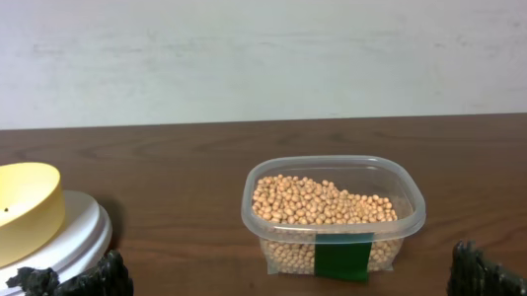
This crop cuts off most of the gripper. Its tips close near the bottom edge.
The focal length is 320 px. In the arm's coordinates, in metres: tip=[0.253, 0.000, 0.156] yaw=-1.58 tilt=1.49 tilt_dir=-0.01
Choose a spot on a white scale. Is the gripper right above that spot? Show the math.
White scale: pixel (72, 252)
Going straight down, the gripper lands: below the picture
Error right in the picture ~ -0.194 m
Error up in the picture ~ 0.145 m
Picture right, in the arm's axes = (cos(yaw), sin(yaw)) = (cos(-1.58), sin(-1.58)) = (-0.009, -1.000)
Picture up, in the arm's axes = (-sin(yaw), cos(yaw)) = (1.000, -0.009)
Move = error right * picture right + error up * picture up = -0.194 * (-0.009, -1.000) + 0.145 * (1.000, -0.009) = (0.147, 0.193) m
Goal = tip + move = (0.253, 0.000) + (0.147, 0.193) = (0.400, 0.193) m
Length of the move = sqrt(0.147**2 + 0.193**2) = 0.243 m
Lined up (within 0.02 m)? 0.243 >= 0.02, so no
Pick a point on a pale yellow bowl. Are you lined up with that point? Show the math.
Pale yellow bowl: pixel (17, 201)
Going straight down, the gripper lands: below the picture
Error right in the picture ~ -0.275 m
Error up in the picture ~ 0.198 m
Picture right, in the arm's axes = (cos(yaw), sin(yaw)) = (cos(-1.58), sin(-1.58)) = (-0.009, -1.000)
Picture up, in the arm's axes = (-sin(yaw), cos(yaw)) = (1.000, -0.009)
Move = error right * picture right + error up * picture up = -0.275 * (-0.009, -1.000) + 0.198 * (1.000, -0.009) = (0.200, 0.273) m
Goal = tip + move = (0.253, 0.000) + (0.200, 0.273) = (0.453, 0.273) m
Length of the move = sqrt(0.200**2 + 0.273**2) = 0.338 m
Lined up (within 0.02 m)? 0.338 >= 0.02, so no
